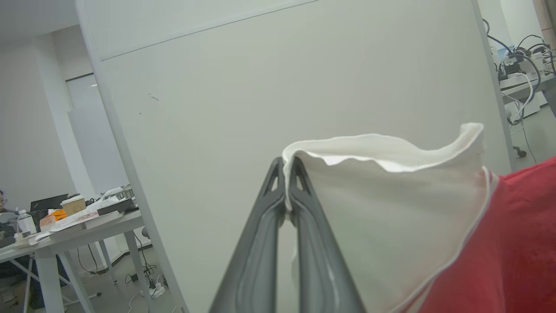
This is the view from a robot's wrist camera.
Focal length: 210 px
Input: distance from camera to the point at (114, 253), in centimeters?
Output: 252.6 centimeters.
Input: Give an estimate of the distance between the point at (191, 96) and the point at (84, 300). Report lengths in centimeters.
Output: 117.9 centimeters.
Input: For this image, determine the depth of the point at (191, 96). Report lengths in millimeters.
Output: 573 millimeters.
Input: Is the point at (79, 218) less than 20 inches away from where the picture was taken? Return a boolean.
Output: False
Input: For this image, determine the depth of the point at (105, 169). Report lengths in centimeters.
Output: 94.4 centimeters.
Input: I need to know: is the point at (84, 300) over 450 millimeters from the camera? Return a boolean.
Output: True
